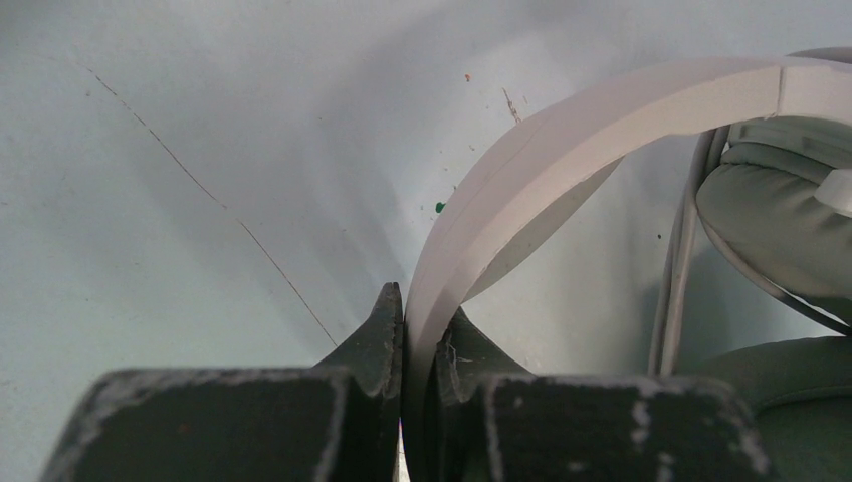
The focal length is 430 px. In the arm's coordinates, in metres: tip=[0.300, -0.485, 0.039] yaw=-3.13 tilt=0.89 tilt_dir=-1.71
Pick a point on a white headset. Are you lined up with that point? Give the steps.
White headset: at (549, 163)
Where the gripper would land, going straight down: (411, 285)
Gap right in the image: about 0.011 m
Gap up in the image: about 0.033 m
Image right, in the arm's axes = (cos(yaw), sin(yaw)) = (cos(-3.13), sin(-3.13)) = (-1.000, -0.012)
Image up, in the arm's axes = (-sin(yaw), cos(yaw)) = (0.012, -1.000)
Move = gap right * image right + gap up * image up = 0.011 * (-1.000, -0.012) + 0.033 * (0.012, -1.000) = (-0.011, -0.033) m
New position = tip + move = (0.300, -0.485) + (-0.011, -0.033) = (0.289, -0.518) m
Distance to move = sqrt((-0.011)^2 + (-0.033)^2) = 0.035 m
Lined up (within 0.02 m)? 0.035 >= 0.02, so no
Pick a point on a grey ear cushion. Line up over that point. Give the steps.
Grey ear cushion: at (788, 235)
Where the gripper would land, going straight down: (411, 285)
Gap right in the image: about 0.099 m
Gap up in the image: about 0.020 m
Image right, in the arm's axes = (cos(yaw), sin(yaw)) = (cos(-3.13), sin(-3.13)) = (-1.000, -0.012)
Image up, in the arm's axes = (-sin(yaw), cos(yaw)) = (0.012, -1.000)
Move = gap right * image right + gap up * image up = 0.099 * (-1.000, -0.012) + 0.020 * (0.012, -1.000) = (-0.099, -0.021) m
New position = tip + move = (0.300, -0.485) + (-0.099, -0.021) = (0.201, -0.506) m
Distance to move = sqrt((-0.099)^2 + (-0.021)^2) = 0.101 m
Lined up already (within 0.02 m)? 0.101 >= 0.02, so no
